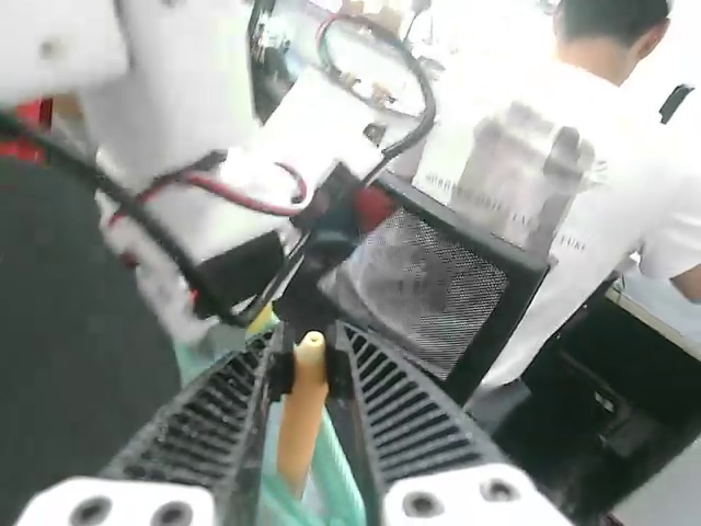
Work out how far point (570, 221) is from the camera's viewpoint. around 0.655 meters
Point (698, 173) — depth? around 0.599 meters
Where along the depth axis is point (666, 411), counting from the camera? around 1.286 meters
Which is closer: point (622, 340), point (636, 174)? point (636, 174)
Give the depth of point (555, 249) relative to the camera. around 0.674 meters
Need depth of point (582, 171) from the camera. around 0.631 meters
